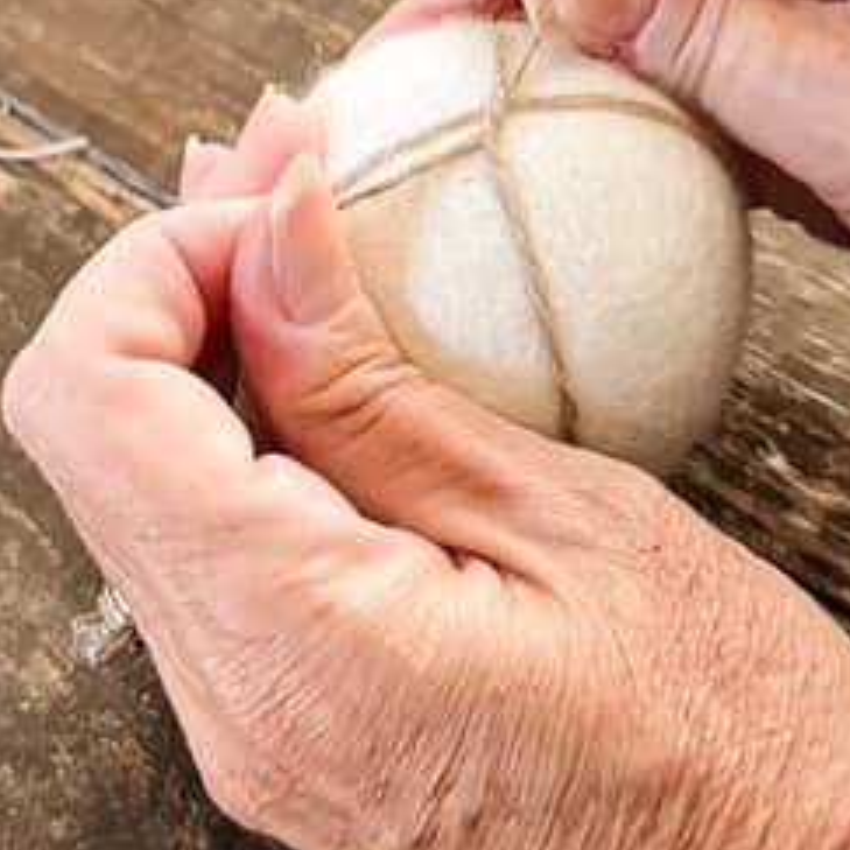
### please estimate depth for pixel 89,411
Reply in plain English.
By my estimate, pixel 89,411 is 17.8 inches from the camera.

### What's the camera depth reading for the cream wool dryer ball near 543,232? Reply in plain English.
Looking through the camera, the cream wool dryer ball near 543,232 is about 18.8 inches away.

### What's the straight distance from the cream wool dryer ball near 543,232 over to pixel 421,477? Reply in plain English.
The distance separating the cream wool dryer ball near 543,232 and pixel 421,477 is roughly 1.6 inches.

### Which is closer: pixel 421,477, pixel 64,145? Reply in plain English.
Measured from the camera, the closer of pixel 421,477 and pixel 64,145 is pixel 421,477.

### How far does pixel 50,827 lie from the point of view of this shot? Reply in plain English.
In this image, the depth of pixel 50,827 is roughly 19.9 inches.

### Using depth, how far is pixel 50,827 from pixel 64,145? Reply in plain English.
A straight line from pixel 50,827 to pixel 64,145 would be 5.0 inches long.

